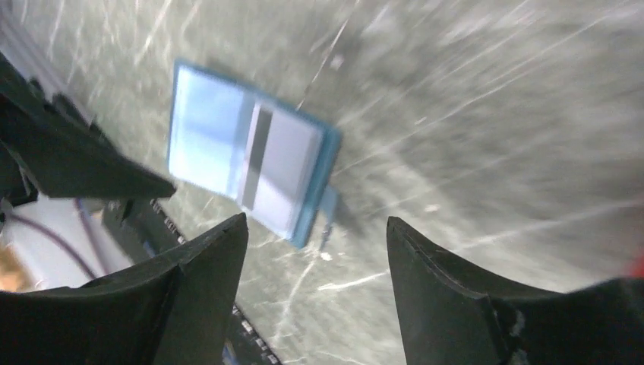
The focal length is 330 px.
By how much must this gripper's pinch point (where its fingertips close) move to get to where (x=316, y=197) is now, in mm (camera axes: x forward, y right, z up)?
(90, -3, 7)

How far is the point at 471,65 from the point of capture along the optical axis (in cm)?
17.3

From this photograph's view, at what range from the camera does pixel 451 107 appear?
0.183 m

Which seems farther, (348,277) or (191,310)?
(348,277)

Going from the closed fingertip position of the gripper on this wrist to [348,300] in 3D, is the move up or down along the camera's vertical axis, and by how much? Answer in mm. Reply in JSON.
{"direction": "down", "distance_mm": 74}

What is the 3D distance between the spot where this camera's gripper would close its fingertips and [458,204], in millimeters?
93

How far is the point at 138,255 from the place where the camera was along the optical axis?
1.390ft

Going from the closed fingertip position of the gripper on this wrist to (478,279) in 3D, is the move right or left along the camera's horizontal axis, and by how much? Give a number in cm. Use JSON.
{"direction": "right", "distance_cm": 4.1}

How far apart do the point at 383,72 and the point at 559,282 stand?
0.151m

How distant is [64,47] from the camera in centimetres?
42.0

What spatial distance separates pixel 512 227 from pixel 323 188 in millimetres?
121

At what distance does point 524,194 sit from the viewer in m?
0.173

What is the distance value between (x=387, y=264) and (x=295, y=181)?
0.287 ft

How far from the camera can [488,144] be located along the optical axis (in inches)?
6.98

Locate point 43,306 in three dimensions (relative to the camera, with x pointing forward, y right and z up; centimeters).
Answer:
(4.4, -3.8, -1.7)

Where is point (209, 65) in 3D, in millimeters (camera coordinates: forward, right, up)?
(281, -101, 98)

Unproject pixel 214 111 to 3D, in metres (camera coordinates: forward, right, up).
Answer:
(0.264, -0.091, 0.056)

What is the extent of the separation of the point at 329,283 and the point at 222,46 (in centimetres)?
21.0

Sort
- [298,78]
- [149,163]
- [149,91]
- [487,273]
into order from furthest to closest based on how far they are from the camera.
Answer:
1. [149,163]
2. [149,91]
3. [298,78]
4. [487,273]

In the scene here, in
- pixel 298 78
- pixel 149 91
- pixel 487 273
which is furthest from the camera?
pixel 149 91

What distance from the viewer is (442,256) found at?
94 mm

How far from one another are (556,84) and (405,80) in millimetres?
75

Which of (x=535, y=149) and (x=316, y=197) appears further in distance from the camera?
(x=316, y=197)

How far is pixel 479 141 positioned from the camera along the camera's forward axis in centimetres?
17.9

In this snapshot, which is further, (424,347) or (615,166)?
(615,166)

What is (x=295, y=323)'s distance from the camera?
0.966ft

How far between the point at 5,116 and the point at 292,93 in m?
0.158
